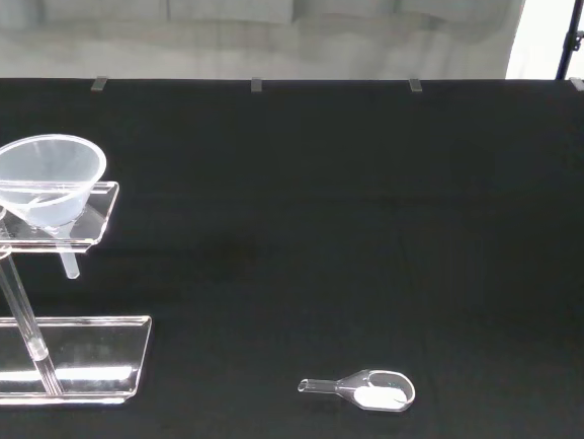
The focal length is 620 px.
### What is the distance between the camera and the funnel seen at 44,179?
Approximately 19.3 inches

### Say which is nearer to the lens: the surface at 478,213 or the surface at 11,154.
The surface at 11,154

### Give the depth of the surface at 152,24 relative to the camera.
Approximately 50.3 inches

